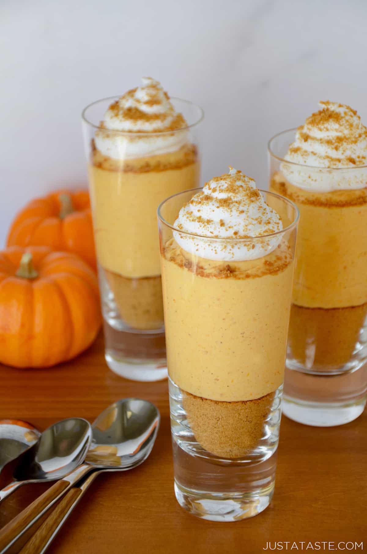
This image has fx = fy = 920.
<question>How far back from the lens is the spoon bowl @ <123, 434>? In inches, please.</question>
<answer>17.1in from the camera.</answer>
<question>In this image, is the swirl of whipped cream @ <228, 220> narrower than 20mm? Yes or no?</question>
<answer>no</answer>
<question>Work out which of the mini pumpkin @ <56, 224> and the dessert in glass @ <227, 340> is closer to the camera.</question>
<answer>The dessert in glass sits closer.</answer>
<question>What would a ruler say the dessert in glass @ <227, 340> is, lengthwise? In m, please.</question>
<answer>I make the dessert in glass @ <227, 340> about 0.143m.</answer>
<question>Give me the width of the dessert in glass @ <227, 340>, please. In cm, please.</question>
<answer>Somewhere near 4.9cm.</answer>
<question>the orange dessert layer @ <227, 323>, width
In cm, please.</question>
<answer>Best guess: 5.6cm.</answer>
